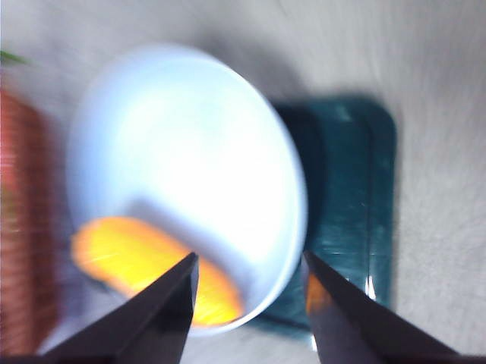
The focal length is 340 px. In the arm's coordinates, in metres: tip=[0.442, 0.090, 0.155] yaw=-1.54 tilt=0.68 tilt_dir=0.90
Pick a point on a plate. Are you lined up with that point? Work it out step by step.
Plate: at (190, 151)
Spot straight below the gripper: (344, 234)
Offset right in the picture ≈ -0.120 m
Offset up in the picture ≈ 0.060 m
Picture right, in the arm's axes = (cos(yaw), sin(yaw)) = (cos(-1.54), sin(-1.54)) = (0.031, -1.000)
Picture up, in the arm's axes = (-sin(yaw), cos(yaw)) = (1.000, 0.031)
Move = offset right × picture right + offset up × picture up = -0.120 × (0.031, -1.000) + 0.060 × (1.000, 0.031) = (0.056, 0.122) m
Target = tip + move = (0.442, 0.090) + (0.056, 0.122) = (0.498, 0.212) m
Distance to move = √(0.056² + 0.122²) = 0.134 m
Lined up (within 0.02 m)? 0.134 ≥ 0.02, so no
